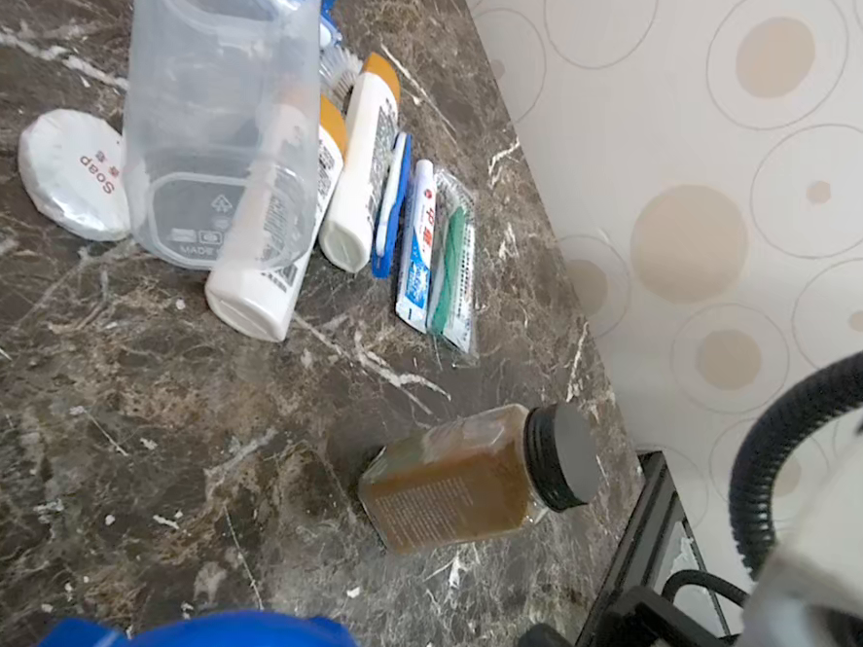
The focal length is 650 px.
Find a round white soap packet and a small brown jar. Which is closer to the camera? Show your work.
Round white soap packet: pixel (66, 145), depth: about 23.4 cm
Small brown jar: pixel (474, 478), depth: about 28.2 cm
Compare the depths: 23.4 < 28.2
Closer: round white soap packet
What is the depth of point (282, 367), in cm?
30.2
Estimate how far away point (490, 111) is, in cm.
57.1
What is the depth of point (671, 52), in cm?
58.3
